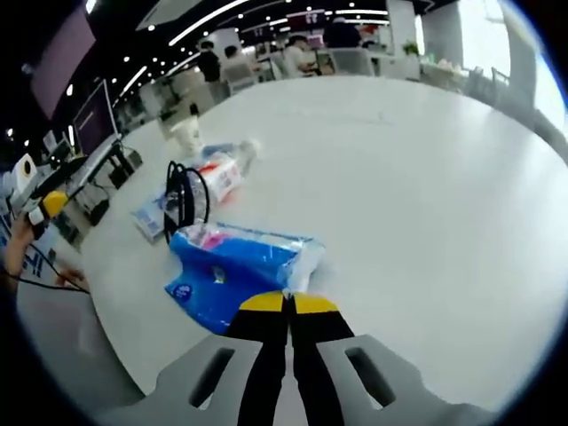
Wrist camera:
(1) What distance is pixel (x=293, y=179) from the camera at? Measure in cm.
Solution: 25.0
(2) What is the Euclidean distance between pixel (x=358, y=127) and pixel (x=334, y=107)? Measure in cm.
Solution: 13.5
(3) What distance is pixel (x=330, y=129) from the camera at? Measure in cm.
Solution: 33.1
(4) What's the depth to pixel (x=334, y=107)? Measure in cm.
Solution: 41.1
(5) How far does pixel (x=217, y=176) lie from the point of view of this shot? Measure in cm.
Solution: 22.4
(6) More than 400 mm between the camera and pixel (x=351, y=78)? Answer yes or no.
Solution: Yes
